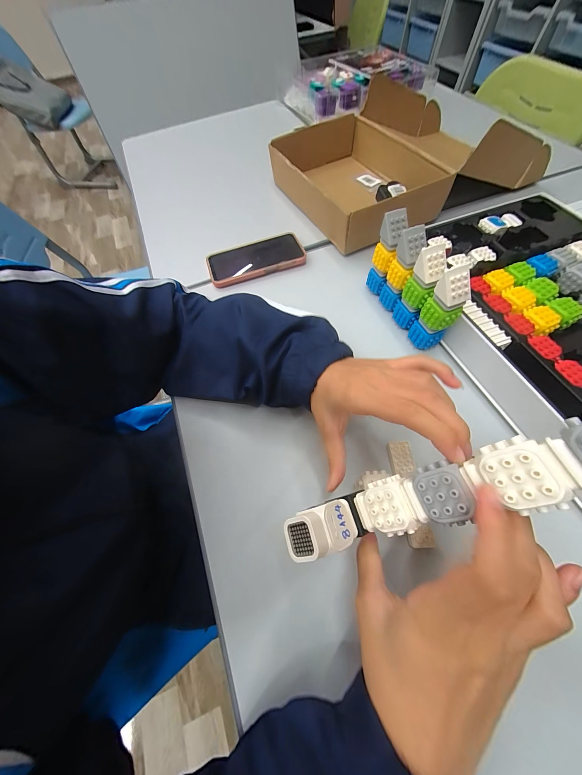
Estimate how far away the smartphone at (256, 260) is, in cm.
43.9
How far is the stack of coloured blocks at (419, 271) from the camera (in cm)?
32.6
